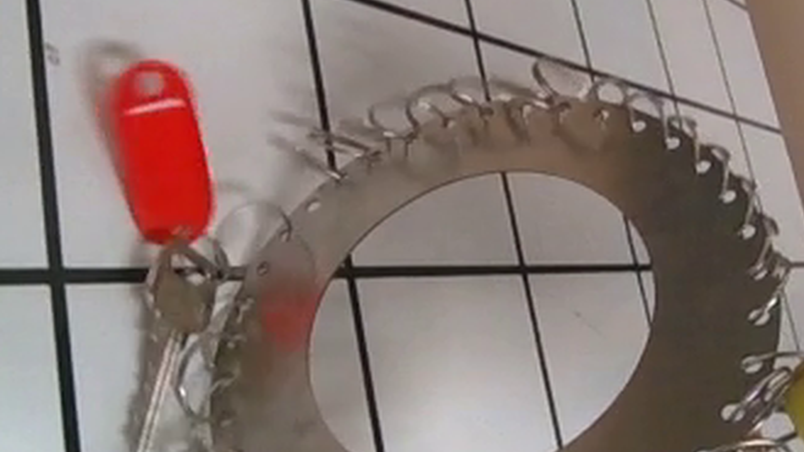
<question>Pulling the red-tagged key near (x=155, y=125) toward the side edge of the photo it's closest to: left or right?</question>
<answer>left</answer>
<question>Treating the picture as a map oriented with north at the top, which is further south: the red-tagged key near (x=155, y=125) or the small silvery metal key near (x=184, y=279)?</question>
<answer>the small silvery metal key</answer>
